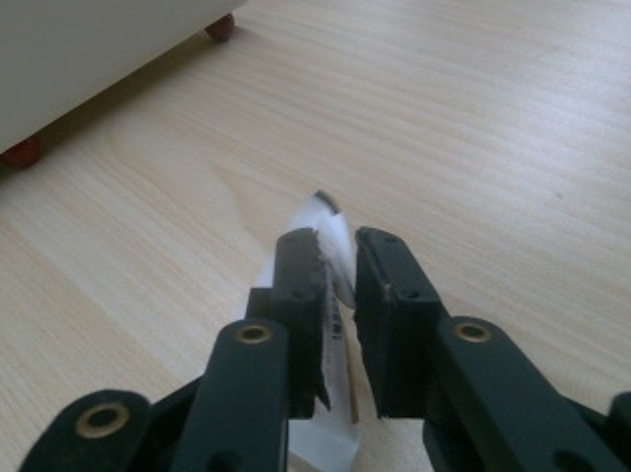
(1) How far is it from the box at (23, 55) over to the spot at pixel (541, 149)?
Solution: About 0.200m
(2) How far is it from the spot at pixel (555, 327) over to the spot at pixel (31, 71)?
Solution: About 0.200m
(3) How far is it from the spot at pixel (93, 23) over to the spot at pixel (91, 267)?
Solution: About 0.098m
